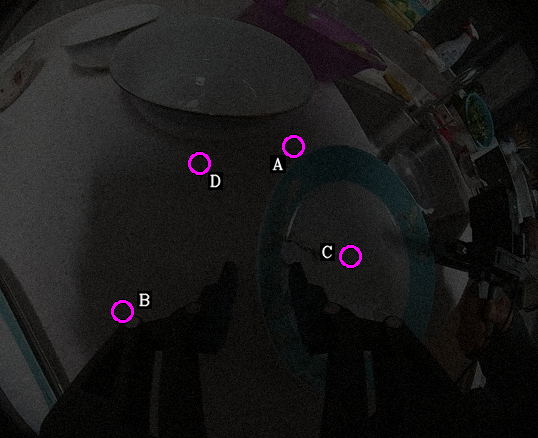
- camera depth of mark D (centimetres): 14.1
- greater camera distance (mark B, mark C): mark C
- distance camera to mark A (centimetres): 17.9
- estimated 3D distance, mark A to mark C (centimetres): 10.9
